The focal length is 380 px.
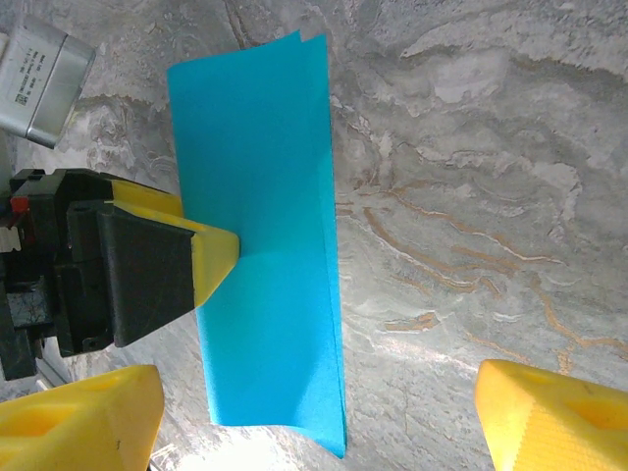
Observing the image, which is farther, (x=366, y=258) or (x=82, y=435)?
(x=366, y=258)

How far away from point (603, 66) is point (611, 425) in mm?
91

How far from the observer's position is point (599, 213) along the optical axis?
10.8 cm

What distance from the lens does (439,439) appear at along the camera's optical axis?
0.151 meters

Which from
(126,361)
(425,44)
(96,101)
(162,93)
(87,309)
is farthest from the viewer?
(126,361)

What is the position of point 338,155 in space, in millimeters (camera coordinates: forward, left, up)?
(167, -10, 35)

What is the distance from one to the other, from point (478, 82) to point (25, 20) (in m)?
0.161

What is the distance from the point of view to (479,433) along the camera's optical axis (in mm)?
140

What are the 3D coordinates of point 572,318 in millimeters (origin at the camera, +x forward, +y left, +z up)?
(116, -78, -25)

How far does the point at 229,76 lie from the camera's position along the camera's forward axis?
0.196 metres

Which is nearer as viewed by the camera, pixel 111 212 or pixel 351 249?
pixel 111 212

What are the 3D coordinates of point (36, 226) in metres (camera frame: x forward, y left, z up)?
(0.147, 0.108, 0.004)

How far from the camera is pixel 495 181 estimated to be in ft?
0.413

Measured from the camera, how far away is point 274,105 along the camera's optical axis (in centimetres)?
18.3

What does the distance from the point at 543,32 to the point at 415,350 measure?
0.117m

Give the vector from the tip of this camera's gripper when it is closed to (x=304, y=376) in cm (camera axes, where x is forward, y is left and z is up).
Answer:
(10.3, 0.7, -3.7)

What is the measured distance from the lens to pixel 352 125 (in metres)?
0.160

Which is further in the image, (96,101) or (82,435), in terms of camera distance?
(96,101)

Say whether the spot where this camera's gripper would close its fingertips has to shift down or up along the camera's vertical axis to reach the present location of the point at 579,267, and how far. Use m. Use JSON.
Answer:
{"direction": "up", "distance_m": 0.026}

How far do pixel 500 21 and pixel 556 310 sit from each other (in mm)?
92

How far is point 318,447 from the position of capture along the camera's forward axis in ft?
0.653

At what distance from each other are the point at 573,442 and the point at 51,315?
16.3 centimetres

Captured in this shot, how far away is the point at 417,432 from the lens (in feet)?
0.517

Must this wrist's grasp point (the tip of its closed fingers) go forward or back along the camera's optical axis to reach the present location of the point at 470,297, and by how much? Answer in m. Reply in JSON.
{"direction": "forward", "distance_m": 0.043}

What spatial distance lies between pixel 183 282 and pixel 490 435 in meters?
0.128

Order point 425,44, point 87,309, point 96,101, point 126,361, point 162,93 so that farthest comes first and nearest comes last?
point 126,361 → point 96,101 → point 162,93 → point 87,309 → point 425,44

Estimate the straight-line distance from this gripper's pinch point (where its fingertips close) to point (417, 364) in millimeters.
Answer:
74
